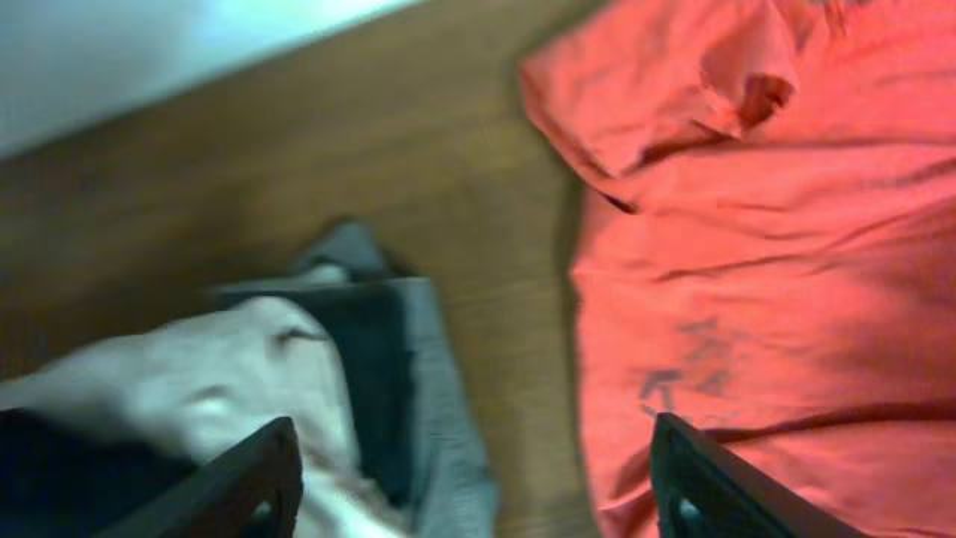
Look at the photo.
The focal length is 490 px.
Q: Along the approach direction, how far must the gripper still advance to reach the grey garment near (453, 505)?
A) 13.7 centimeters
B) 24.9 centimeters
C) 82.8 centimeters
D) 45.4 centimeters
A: A
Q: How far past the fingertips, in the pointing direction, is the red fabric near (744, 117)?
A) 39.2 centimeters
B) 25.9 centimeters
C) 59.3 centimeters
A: B
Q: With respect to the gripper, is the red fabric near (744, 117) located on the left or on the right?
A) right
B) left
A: A
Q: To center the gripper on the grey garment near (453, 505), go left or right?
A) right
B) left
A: B
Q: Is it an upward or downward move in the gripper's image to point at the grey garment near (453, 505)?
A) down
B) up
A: A
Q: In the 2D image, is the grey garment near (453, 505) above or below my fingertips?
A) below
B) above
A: A
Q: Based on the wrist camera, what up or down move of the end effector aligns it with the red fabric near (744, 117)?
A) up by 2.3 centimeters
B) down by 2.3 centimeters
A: A
